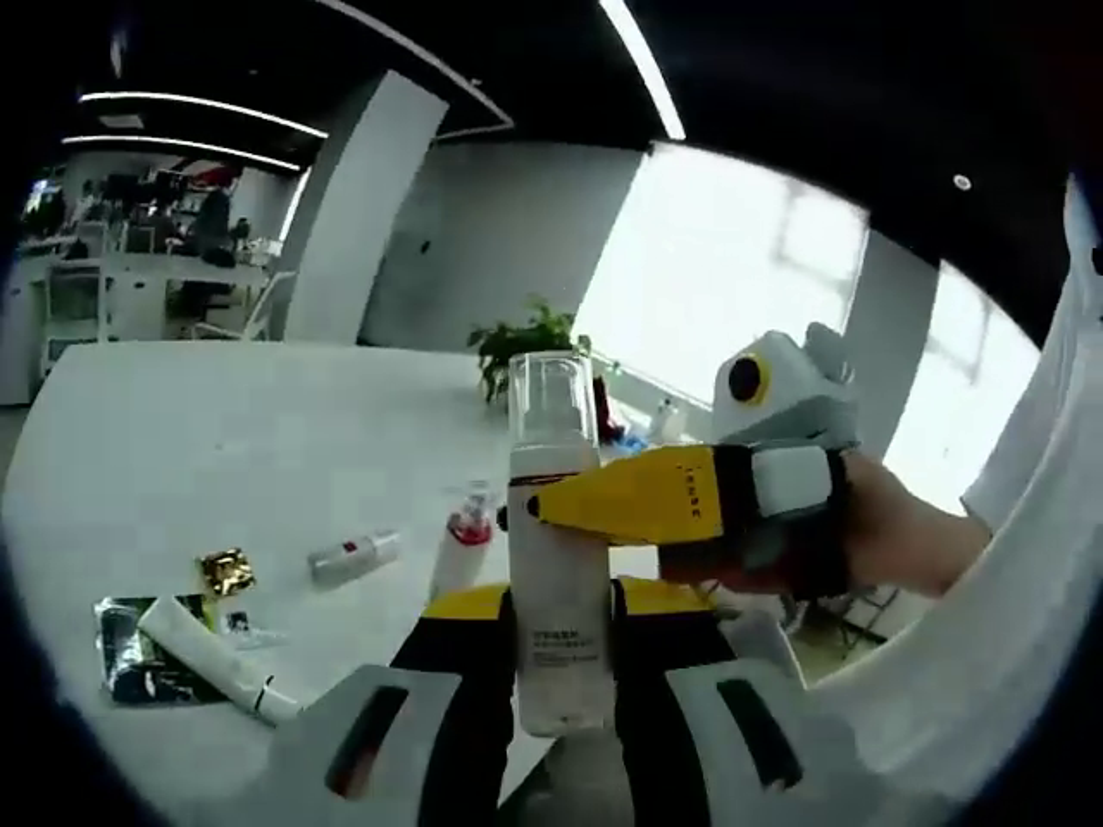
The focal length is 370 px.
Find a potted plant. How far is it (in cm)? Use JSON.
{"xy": [531, 338], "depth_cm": 103.0}
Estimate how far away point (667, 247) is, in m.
2.28
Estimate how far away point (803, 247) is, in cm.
185.4
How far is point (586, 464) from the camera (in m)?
0.10
